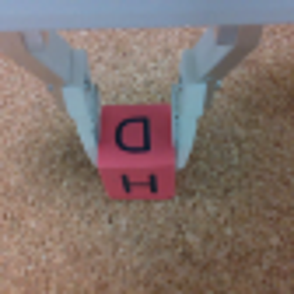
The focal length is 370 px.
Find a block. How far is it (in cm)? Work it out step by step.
Pixel: (138, 155)
Opposite edges: (99, 152), (173, 152)
Apparent size = 173 - 99 = 74 px
Actual size ≈ 3.3 cm
Distance = focal length · actual size / apparent size = 370 · 3.3 / 74 = 16.5 cm
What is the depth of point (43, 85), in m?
0.238
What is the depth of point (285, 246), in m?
0.173
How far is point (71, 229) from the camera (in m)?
0.186
